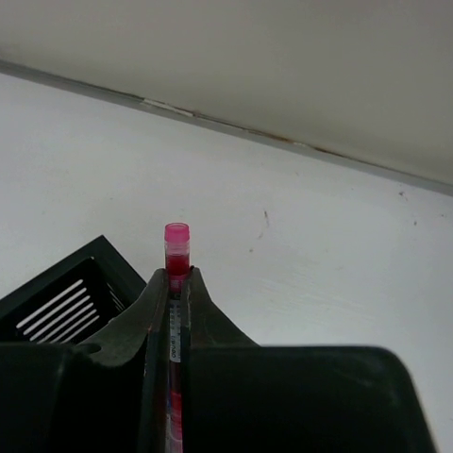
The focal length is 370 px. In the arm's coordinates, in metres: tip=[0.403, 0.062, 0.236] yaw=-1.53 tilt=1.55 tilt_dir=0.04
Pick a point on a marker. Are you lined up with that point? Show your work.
Marker: pixel (176, 231)
Where the gripper would land if it went straight down: (180, 277)
Offset right in the image ≈ -0.002 m
Offset up in the image ≈ 0.009 m
Image right, in the arm's axes = (cos(yaw), sin(yaw)) = (cos(-1.53), sin(-1.53)) = (0.041, -0.999)
Image up, in the arm's axes = (-sin(yaw), cos(yaw)) = (0.999, 0.041)
Move = offset right * image right + offset up * image up = -0.002 * (0.041, -0.999) + 0.009 * (0.999, 0.041) = (0.009, 0.002) m
New position = tip + move = (0.403, 0.062) + (0.009, 0.002) = (0.412, 0.064) m
Length of the move = sqrt(0.009^2 + 0.002^2) = 0.009 m
Lined up (within 0.02 m)? 0.009 < 0.02, so yes
